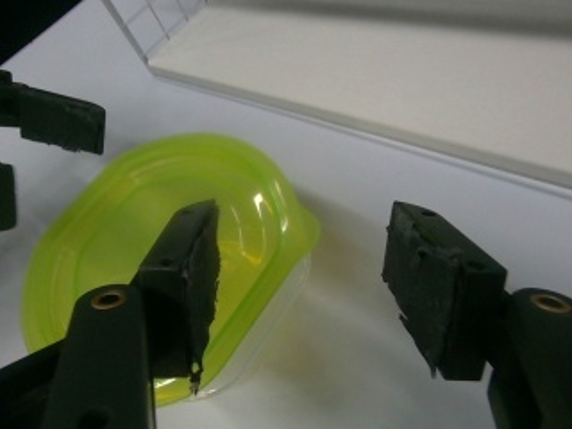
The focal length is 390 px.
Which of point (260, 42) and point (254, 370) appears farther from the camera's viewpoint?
point (260, 42)

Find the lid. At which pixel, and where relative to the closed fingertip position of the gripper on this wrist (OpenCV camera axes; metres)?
[129,213], offset (-0.068, -0.007, 0.047)

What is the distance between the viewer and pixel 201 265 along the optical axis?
3.19 inches

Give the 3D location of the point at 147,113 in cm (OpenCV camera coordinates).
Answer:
(-10.5, -7.7, 28.8)

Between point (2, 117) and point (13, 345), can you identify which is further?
point (13, 345)

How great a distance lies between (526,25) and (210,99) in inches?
7.61

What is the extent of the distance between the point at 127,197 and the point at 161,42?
21.6 cm

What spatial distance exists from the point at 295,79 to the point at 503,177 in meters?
0.129

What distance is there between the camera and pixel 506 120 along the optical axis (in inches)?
7.23

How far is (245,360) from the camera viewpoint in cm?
16.8

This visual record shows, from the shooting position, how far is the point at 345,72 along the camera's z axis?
232mm

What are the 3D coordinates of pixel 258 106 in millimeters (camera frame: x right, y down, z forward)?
(-19, -71, 255)

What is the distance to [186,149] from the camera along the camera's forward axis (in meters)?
0.156

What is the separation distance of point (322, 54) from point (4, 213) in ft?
0.652

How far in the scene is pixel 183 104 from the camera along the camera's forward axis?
0.924ft

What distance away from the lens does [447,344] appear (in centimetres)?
7.6

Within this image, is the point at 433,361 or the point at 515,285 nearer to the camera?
the point at 433,361

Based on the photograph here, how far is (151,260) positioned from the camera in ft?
0.236
